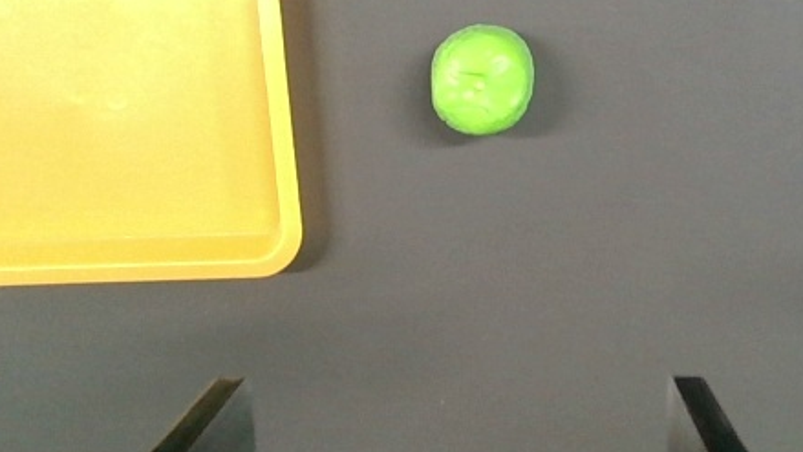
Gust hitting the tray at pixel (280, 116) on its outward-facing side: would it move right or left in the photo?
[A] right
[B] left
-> A
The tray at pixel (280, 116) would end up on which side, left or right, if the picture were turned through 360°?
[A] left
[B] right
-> A
